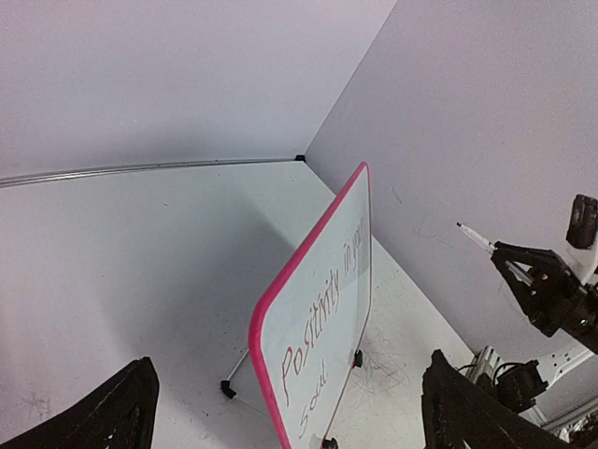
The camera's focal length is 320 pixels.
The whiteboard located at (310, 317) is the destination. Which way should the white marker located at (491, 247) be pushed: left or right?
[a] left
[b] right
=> [a]
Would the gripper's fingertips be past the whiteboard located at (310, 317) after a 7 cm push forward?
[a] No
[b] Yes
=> [a]
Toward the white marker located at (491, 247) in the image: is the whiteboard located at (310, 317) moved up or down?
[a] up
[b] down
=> [a]
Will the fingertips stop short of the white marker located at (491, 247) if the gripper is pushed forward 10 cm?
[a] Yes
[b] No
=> [a]
